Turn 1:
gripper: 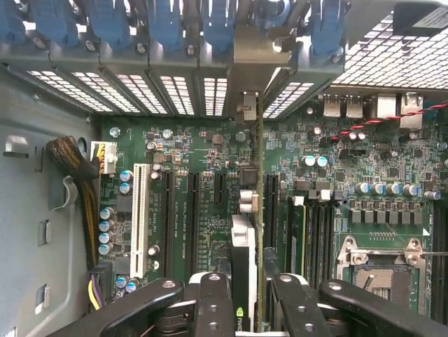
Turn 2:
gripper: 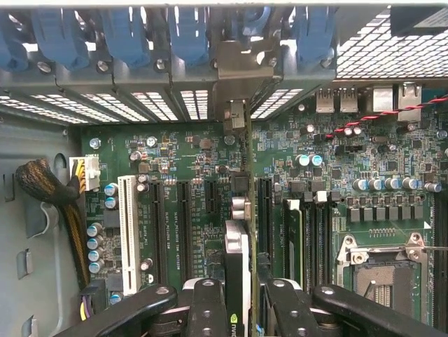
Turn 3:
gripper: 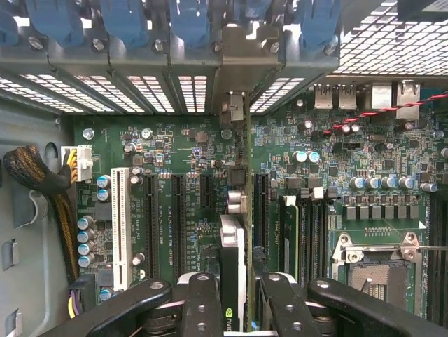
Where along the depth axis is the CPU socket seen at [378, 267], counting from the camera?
Close to 0.218 m.

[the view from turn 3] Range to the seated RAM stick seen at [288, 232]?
Close to 0.197 m.

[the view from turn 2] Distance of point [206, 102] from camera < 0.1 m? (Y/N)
N

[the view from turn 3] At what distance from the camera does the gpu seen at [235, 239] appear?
It's 0.133 m away.

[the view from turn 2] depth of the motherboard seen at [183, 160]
Roughly 0.209 m.

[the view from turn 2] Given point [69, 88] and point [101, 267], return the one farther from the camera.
Point [101, 267], by depth.

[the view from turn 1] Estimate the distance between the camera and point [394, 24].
Point [394, 24] sits about 0.099 m away.

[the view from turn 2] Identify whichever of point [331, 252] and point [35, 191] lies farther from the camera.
Looks like point [331, 252].

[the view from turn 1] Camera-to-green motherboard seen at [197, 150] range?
It's roughly 0.222 m from the lens.

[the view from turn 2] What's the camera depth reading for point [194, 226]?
0.212 m or so.

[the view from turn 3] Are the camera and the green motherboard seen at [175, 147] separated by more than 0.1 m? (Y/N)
Y

